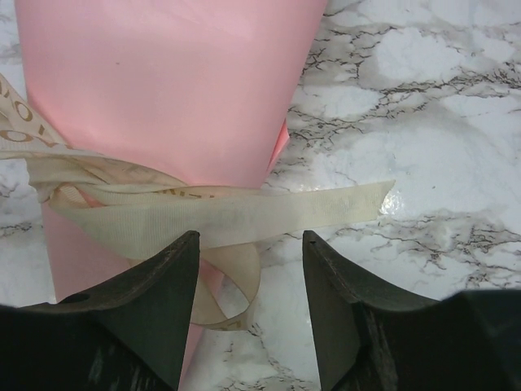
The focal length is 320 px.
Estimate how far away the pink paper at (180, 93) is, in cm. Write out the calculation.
Physical size ≈ 12.9 cm
Edge pixels: (28, 93), (292, 93)
Size in the image = 292 − 28 = 264 px
Distance from the camera = focal length × physical size / size in the image = 320 × 12.9 / 264 = 15.6 cm
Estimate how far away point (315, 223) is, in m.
0.224
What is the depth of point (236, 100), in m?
0.163
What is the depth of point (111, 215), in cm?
14.0
